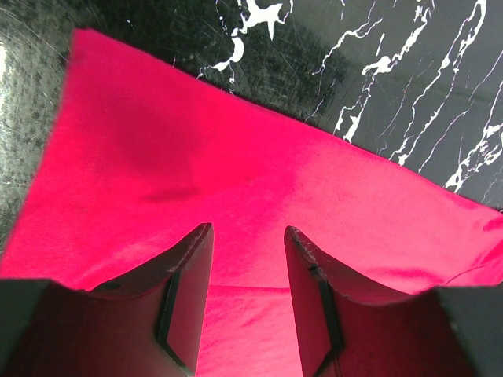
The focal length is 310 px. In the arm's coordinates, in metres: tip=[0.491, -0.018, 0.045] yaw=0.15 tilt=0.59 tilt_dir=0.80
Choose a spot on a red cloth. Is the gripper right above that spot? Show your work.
Red cloth: at (236, 173)
Going straight down, the gripper lands at: (227, 205)
Offset right in the picture ≈ 0.006 m
Offset up in the picture ≈ 0.018 m
Picture right, in the arm's axes = (cos(yaw), sin(yaw)) = (cos(0.15), sin(0.15)) = (0.989, 0.149)
Picture up, in the arm's axes = (-sin(yaw), cos(yaw)) = (-0.149, 0.989)
Move = offset right × picture right + offset up × picture up = 0.006 × (0.989, 0.149) + 0.018 × (-0.149, 0.989) = (0.003, 0.019) m
Goal = tip + move = (0.491, -0.018) + (0.003, 0.019) = (0.494, 0.001) m
Distance to move = √(0.003² + 0.019²) = 0.019 m
Lined up (within 0.02 m)? 0.019 < 0.02, so yes
